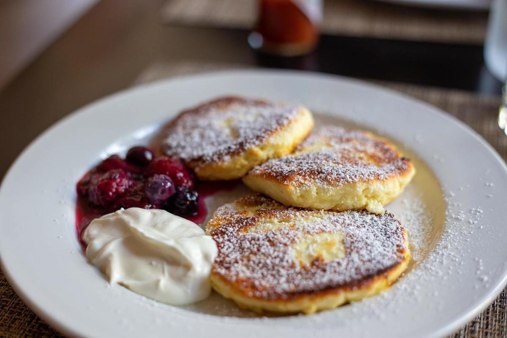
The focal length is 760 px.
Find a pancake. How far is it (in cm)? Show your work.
Location: (303, 254)
Opposite edges: (218, 253), (408, 256)
Apparent size = sqrt((408 - 218)**2 + (256 - 253)**2) = 190 px
True size ~ 7.8 cm
Depth = focal length * true size / apparent size = 760 * 7.8 / 190 = 31.2 cm
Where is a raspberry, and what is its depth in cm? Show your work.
Location: (108, 187)
Opposite edges: (88, 197), (127, 176)
Apparent size = sqrt((127 - 88)**2 + (197 - 176)**2) = 44 px
True size ~ 2.1 cm
Depth = focal length * true size / apparent size = 760 * 2.1 / 44 = 36.3 cm
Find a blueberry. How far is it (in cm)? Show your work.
Location: (183, 202)
Opposite edges: (164, 207), (198, 198)
Apparent size = sqrt((198 - 164)**2 + (207 - 198)**2) = 35 px
True size ~ 1.6 cm
Depth = focal length * true size / apparent size = 760 * 1.6 / 35 = 34.7 cm
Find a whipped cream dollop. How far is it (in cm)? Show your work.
Location: (152, 254)
Opposite edges: (84, 231), (209, 273)
Apparent size = sqrt((209 - 84)**2 + (273 - 231)**2) = 132 px
True size ~ 5.4 cm
Depth = focal length * true size / apparent size = 760 * 5.4 / 132 = 31.1 cm
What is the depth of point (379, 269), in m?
0.30
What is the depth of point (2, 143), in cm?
42.8
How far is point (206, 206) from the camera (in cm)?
36.7
